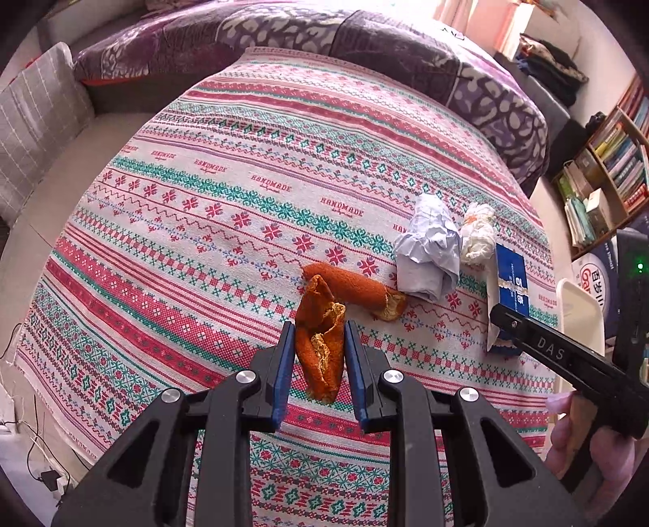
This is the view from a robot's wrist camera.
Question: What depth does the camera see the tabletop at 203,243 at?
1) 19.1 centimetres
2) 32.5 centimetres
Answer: 1

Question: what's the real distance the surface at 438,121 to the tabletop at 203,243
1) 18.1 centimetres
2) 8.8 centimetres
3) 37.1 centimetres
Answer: 3

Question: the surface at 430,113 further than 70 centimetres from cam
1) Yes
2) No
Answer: 2

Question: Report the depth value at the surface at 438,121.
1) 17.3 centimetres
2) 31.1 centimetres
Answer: 2

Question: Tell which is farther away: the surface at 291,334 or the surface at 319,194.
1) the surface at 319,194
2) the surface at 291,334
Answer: 1

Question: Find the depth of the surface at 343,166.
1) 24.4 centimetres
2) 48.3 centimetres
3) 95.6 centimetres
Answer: 1

